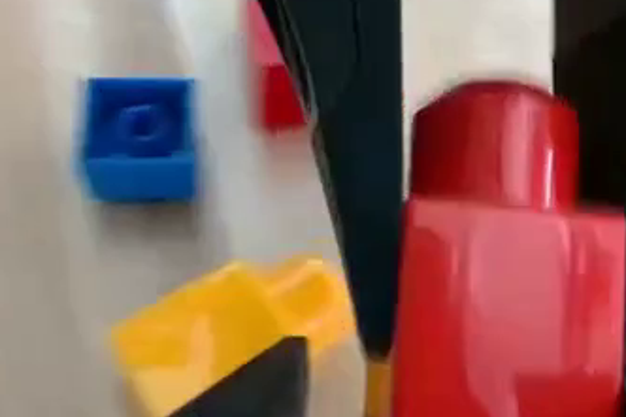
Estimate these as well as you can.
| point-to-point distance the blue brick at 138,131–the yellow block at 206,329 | 7.1 centimeters |
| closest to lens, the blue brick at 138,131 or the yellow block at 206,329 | The yellow block |
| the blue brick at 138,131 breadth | 3.3 centimeters |
